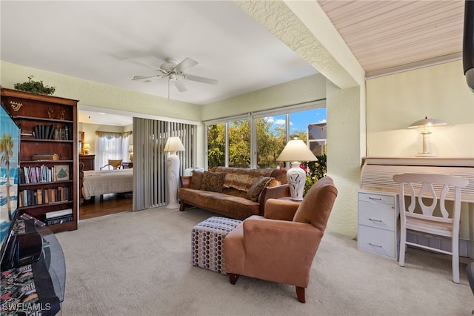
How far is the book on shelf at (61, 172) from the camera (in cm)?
312.3
